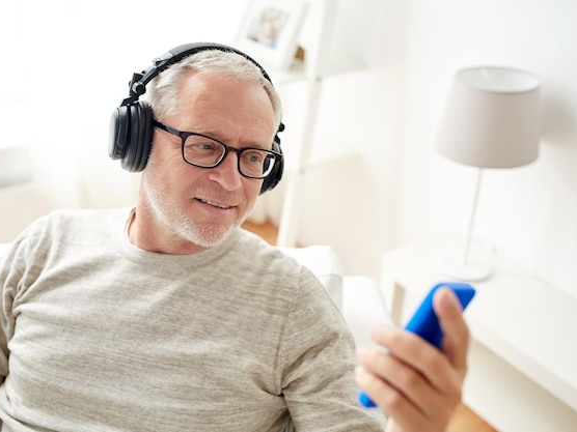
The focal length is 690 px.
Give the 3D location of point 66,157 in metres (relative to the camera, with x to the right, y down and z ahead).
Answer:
(-0.82, -0.21, 2.53)

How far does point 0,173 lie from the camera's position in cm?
245

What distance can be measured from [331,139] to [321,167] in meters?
0.14

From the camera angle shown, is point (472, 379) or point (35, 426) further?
point (472, 379)

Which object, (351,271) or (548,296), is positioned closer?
(548,296)

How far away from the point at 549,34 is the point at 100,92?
5.10 ft

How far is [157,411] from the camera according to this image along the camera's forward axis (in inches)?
49.4

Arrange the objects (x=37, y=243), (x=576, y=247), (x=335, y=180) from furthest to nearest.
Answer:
(x=335, y=180), (x=576, y=247), (x=37, y=243)

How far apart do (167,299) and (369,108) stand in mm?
1577

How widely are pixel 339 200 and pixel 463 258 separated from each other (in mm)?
875

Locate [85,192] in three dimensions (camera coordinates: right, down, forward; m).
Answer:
(-0.79, -0.09, 2.69)

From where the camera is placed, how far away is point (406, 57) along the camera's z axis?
2.45 m

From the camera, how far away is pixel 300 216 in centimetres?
327

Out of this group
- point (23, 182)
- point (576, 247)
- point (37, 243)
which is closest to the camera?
point (37, 243)

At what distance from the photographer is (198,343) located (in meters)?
1.29

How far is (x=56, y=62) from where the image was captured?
241 centimetres

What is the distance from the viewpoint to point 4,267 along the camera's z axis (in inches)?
57.2

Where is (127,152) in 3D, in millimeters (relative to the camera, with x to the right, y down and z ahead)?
(-316, -124, 1347)

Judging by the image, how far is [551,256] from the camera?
213cm

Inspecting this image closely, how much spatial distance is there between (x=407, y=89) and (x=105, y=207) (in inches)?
50.1

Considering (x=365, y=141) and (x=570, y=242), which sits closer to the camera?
(x=570, y=242)

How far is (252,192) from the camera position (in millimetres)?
1379

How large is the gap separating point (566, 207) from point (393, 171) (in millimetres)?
753
